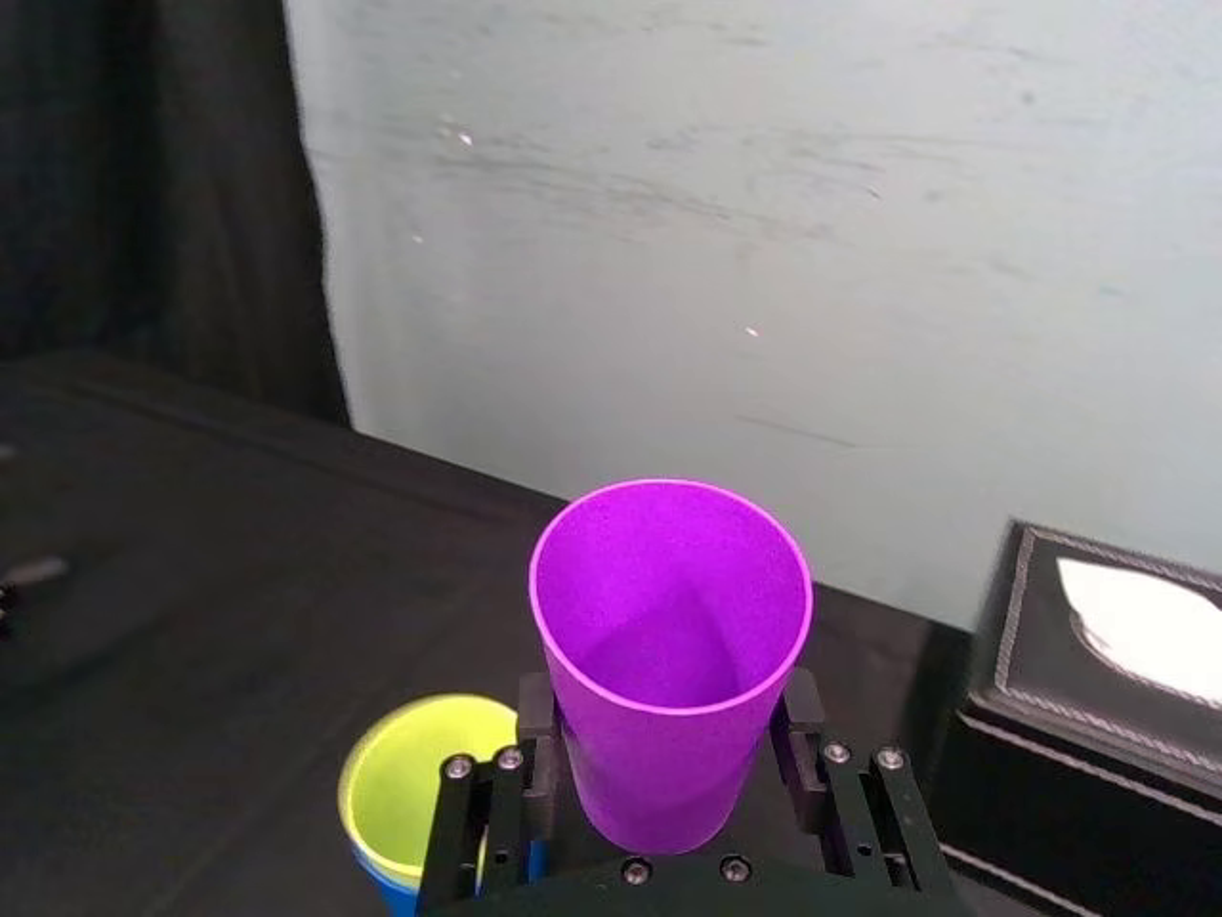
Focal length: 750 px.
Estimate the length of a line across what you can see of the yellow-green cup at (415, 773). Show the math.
Actual span ≈ 6.0 cm
Edges: (362, 865), (462, 695)
Span in the image = √((462 - 362)² + (865 - 695)²) = 197 px
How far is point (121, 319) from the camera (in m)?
0.785
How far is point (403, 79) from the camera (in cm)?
75.3
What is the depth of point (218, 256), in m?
0.803
